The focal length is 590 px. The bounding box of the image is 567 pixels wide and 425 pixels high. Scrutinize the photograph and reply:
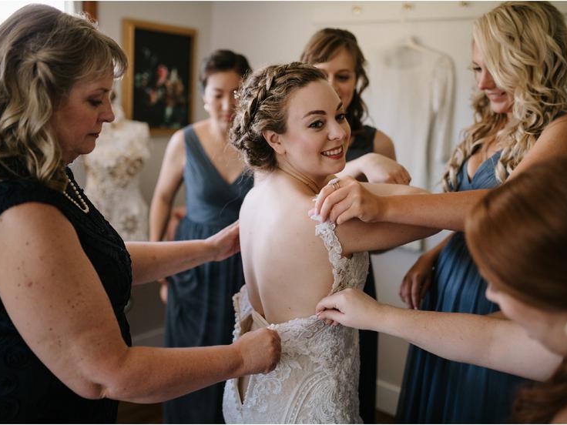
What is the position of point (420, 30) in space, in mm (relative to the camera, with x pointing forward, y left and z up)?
(2966, -689, 917)

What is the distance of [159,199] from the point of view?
2.91m

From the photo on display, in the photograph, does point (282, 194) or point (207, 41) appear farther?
point (207, 41)

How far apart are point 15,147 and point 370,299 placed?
0.84 metres

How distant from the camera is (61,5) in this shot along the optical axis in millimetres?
2491

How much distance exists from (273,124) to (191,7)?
2562 millimetres

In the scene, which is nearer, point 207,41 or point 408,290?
point 408,290

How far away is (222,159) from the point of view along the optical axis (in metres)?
2.73

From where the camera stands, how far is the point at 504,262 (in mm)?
918

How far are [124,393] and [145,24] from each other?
277 centimetres

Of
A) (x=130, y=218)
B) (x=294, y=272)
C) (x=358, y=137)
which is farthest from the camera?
(x=130, y=218)

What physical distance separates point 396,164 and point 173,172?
1406 millimetres

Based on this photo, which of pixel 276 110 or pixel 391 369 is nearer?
pixel 276 110

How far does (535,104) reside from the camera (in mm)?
1750

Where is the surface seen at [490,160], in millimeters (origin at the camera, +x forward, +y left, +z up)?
(1873, -658, 166)

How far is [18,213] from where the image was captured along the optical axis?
3.48 feet

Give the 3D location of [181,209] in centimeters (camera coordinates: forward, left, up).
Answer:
(340, 59, 2)

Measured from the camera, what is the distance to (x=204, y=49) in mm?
3907

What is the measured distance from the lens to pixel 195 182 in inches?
108

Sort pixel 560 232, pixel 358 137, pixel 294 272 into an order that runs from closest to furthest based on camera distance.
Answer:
pixel 560 232 < pixel 294 272 < pixel 358 137

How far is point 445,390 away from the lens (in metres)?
1.83

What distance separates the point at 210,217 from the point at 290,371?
1.34m

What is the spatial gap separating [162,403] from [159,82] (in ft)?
6.22
